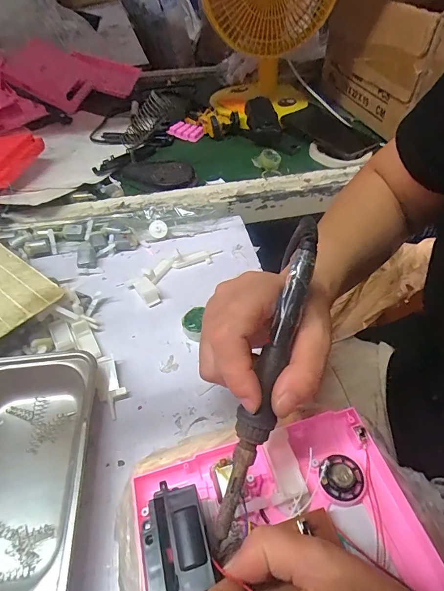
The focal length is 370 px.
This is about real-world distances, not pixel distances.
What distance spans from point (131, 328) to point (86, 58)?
686 mm

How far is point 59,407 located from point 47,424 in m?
0.016

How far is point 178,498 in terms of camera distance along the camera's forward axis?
0.208 meters

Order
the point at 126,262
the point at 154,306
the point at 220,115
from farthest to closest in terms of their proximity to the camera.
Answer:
the point at 220,115 → the point at 126,262 → the point at 154,306

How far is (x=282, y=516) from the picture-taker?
232 mm

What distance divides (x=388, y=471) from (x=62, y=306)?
0.316 metres

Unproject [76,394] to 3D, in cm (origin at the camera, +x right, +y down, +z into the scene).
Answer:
(-12.4, 8.5, 31.2)

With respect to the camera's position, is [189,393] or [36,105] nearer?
[189,393]

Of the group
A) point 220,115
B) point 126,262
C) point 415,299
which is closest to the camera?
point 126,262

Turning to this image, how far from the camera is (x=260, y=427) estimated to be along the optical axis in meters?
0.201

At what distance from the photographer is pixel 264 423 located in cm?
20.1

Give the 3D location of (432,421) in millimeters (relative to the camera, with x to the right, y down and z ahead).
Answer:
(188, 112, 326)

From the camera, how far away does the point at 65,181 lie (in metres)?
0.543

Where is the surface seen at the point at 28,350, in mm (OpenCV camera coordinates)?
(-185, 52, 349)

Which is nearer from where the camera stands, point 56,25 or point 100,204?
point 100,204

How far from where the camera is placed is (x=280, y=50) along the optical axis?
0.615m

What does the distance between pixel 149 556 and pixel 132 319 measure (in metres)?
0.222

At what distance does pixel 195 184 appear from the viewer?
533mm

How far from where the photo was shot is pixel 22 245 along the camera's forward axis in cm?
44.6

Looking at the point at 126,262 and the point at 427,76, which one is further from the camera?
the point at 427,76

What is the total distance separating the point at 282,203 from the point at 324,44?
0.484 meters

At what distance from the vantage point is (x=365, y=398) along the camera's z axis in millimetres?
388

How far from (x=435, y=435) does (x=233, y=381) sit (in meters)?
0.235
